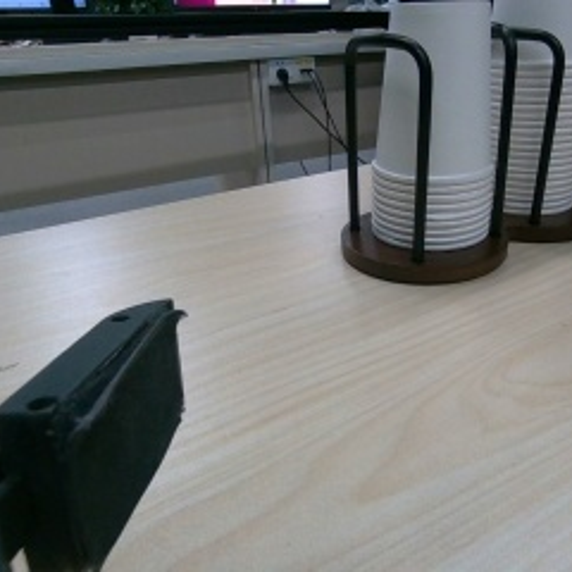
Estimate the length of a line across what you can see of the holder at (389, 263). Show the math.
Real size: about 12.1 cm
Opposite edges: (424, 48), (424, 282)
Apparent size = 282 - 48 = 234 px
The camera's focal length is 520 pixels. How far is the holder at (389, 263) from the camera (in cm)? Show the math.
Depth = focal length * real size / apparent size = 520 * 12.1 / 234 = 26.9 cm
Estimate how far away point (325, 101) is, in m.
1.759
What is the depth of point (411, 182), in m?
0.292
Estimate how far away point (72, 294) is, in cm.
29.6
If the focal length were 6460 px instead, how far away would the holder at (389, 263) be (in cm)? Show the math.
Depth = focal length * real size / apparent size = 6460 * 12.1 / 234 = 334.0 cm
